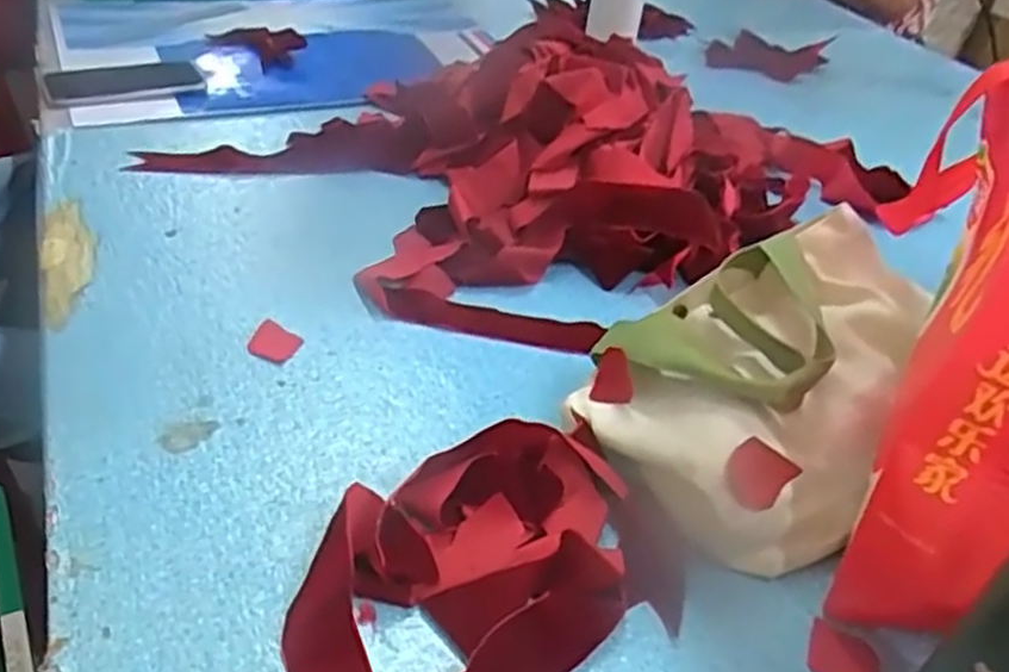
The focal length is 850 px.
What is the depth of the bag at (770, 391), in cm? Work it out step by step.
Endpoints: (671, 521), (922, 287)
Actual size ≈ 20.9 cm
Apparent size = √((922 - 671)² + (521 - 287)²) = 343 px
Depth = focal length × actual size / apparent size = 850 × 20.9 / 343 = 51.8 cm
